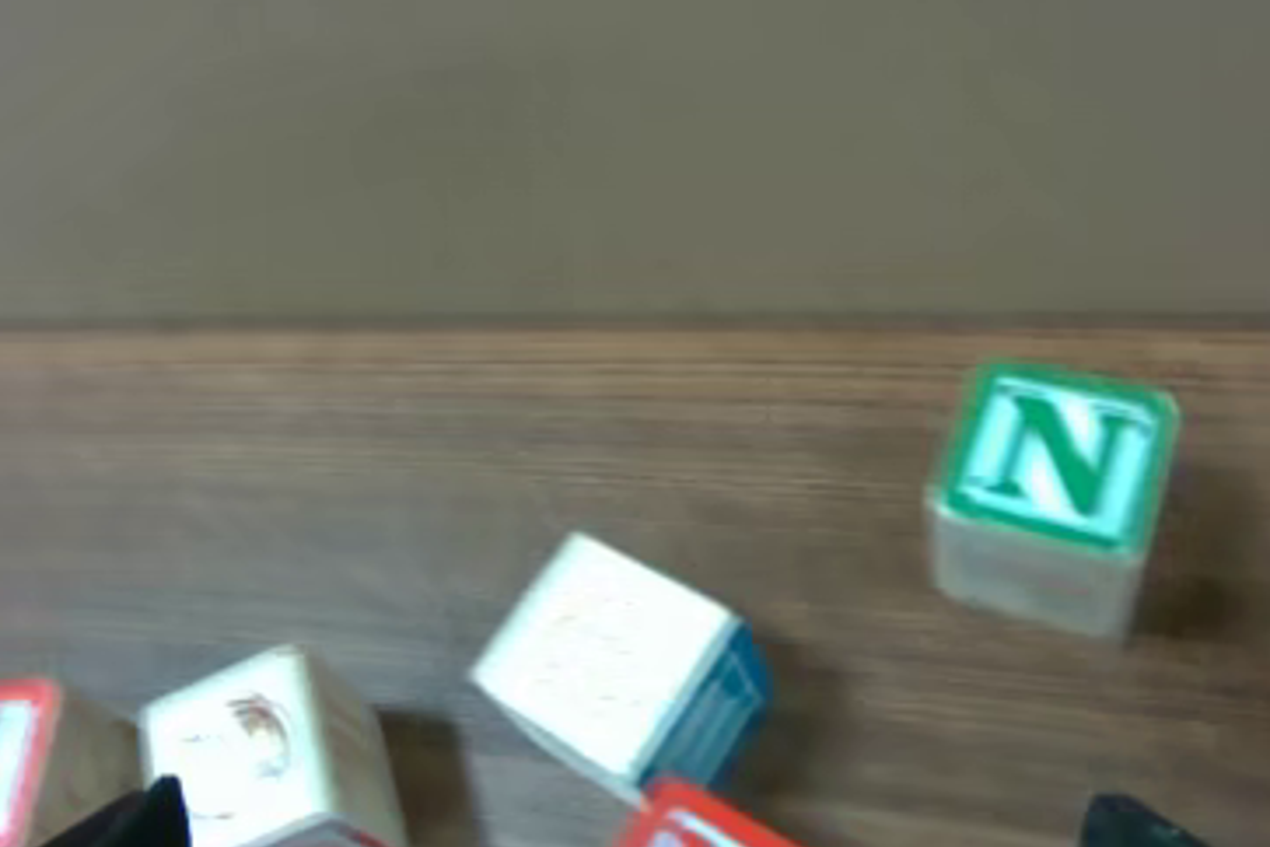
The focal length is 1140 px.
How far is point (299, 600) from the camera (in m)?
0.228
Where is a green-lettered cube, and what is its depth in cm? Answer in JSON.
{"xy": [1047, 484], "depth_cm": 16.7}
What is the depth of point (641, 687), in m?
0.165
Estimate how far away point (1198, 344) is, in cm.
20.8
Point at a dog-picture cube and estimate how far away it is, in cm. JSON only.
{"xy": [264, 733], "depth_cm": 17.9}
